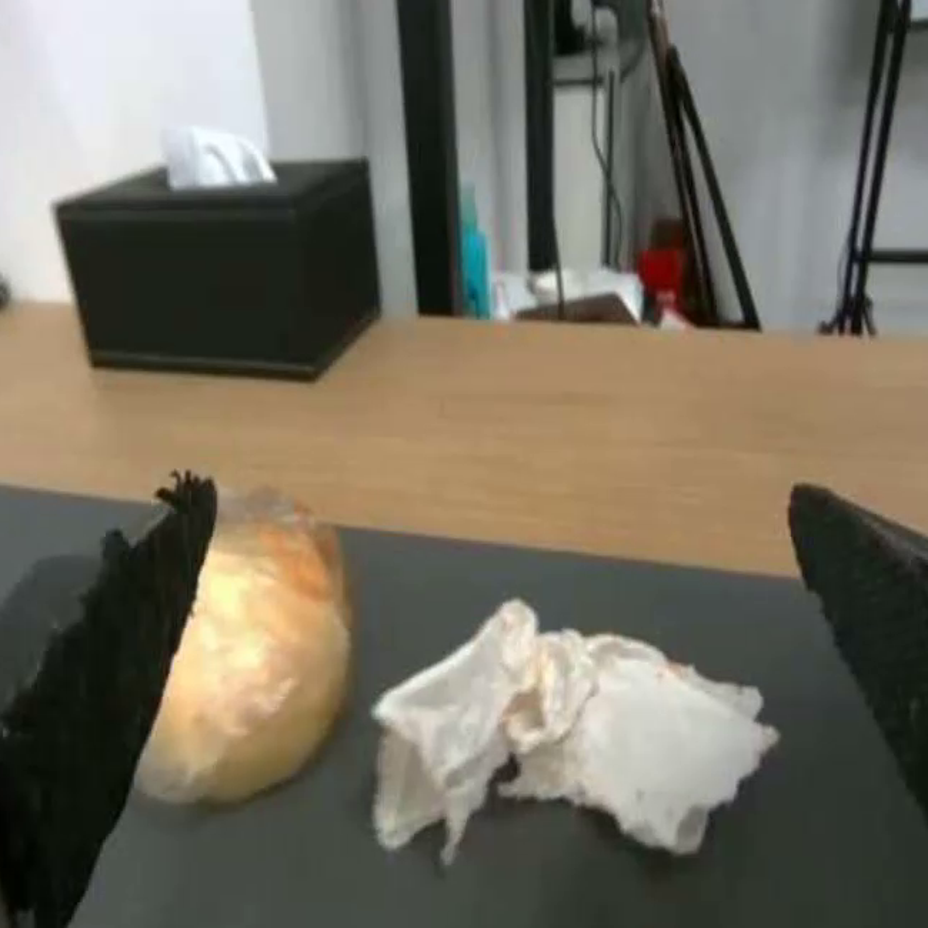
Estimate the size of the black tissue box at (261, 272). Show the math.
Physical span ≈ 23.2 cm
Edge pixels: (71, 279), (376, 268)
Span in the image = √((376 - 71)² + (279 - 268)²) = 305 px
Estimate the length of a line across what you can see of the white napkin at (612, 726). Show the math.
Physical span ≈ 11.6 cm
Edge pixels: (385, 736), (756, 720)
Span in the image = √((756 - 385)² + (736 - 720)²) = 371 px
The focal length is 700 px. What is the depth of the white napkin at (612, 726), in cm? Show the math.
Depth = focal length × physical span / span in the image = 700 × 11.6 / 371 = 21.9 cm
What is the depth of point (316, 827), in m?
0.216
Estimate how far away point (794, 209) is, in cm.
243.6
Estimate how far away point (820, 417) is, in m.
0.382
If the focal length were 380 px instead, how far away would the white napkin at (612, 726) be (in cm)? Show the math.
Depth = focal length × physical span / span in the image = 380 × 11.6 / 371 = 11.9 cm
